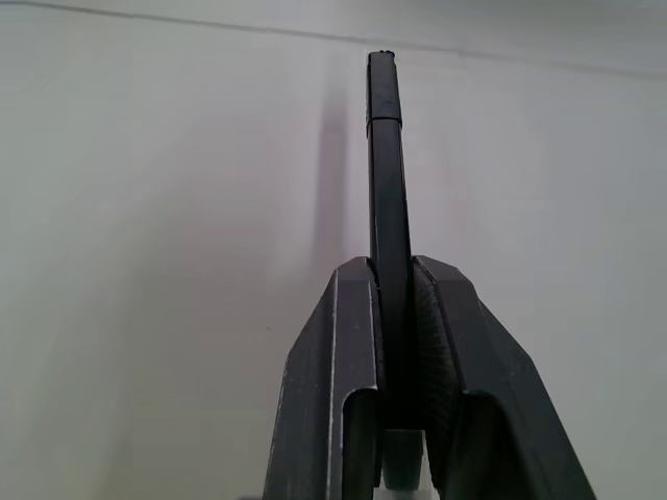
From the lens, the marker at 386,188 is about 9.7 centimetres away.
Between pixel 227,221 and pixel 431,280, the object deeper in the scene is pixel 227,221.
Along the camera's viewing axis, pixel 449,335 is 6.3 centimetres out.
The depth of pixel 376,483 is 6.8 centimetres.
